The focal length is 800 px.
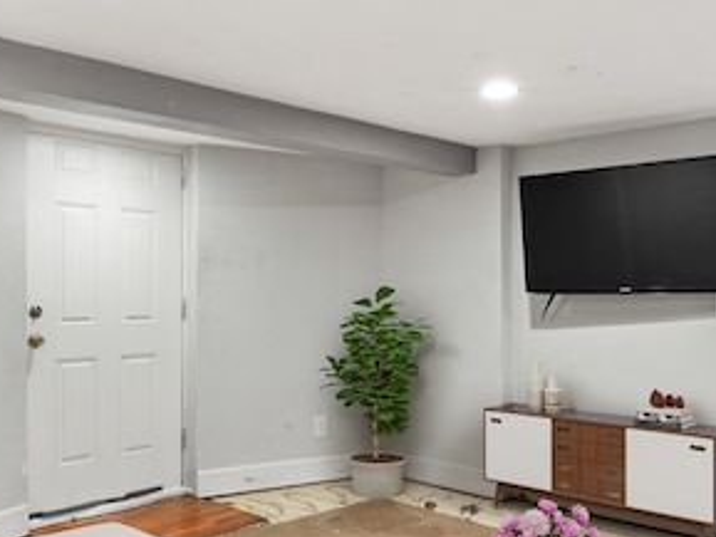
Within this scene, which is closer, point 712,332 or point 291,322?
point 712,332

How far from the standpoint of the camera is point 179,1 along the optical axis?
8.49ft

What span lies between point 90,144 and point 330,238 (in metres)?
1.66

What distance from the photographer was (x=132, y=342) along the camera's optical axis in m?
4.78

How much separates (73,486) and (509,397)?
2.64 metres

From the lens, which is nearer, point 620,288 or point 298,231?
point 620,288

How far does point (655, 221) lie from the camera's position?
14.1 feet

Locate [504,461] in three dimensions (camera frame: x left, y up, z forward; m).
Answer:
(-0.85, -1.13, 4.65)

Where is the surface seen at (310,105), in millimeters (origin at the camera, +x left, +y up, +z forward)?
(233, 811, 3999)

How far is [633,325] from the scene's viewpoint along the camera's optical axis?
14.9ft

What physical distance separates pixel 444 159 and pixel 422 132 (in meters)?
0.34

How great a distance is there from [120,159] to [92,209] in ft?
1.14

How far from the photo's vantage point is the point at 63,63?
10.2 feet

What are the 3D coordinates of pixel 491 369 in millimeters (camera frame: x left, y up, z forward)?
(-847, -645, 5054)

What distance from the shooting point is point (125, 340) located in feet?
15.6

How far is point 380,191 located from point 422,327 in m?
1.02

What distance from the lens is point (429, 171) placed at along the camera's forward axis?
5.02 m

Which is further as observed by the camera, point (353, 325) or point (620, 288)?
point (353, 325)

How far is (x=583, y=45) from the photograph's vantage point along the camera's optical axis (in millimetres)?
3042

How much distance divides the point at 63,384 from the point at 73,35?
2232 mm

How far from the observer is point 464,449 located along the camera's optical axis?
5188 mm
